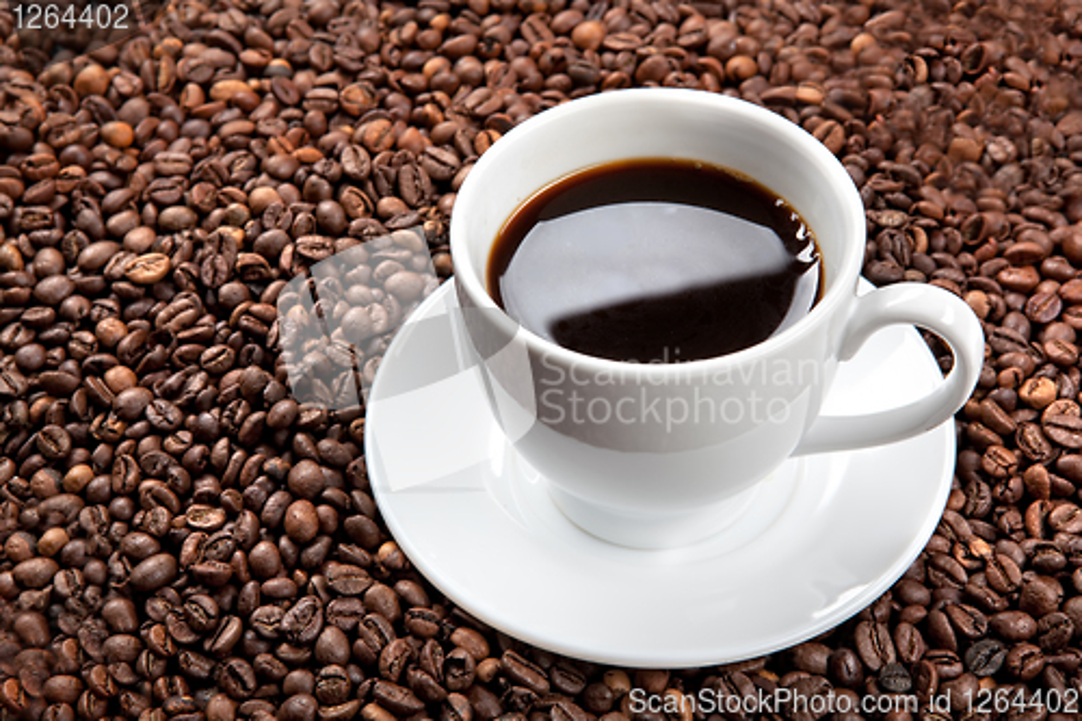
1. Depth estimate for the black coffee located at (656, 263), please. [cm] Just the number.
32.0
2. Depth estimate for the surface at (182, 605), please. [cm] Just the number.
36.0
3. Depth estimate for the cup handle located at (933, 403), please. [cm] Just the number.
30.4
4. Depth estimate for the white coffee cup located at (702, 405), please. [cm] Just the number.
28.1
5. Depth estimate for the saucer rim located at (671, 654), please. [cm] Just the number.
31.2
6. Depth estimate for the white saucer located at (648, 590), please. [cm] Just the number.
32.6
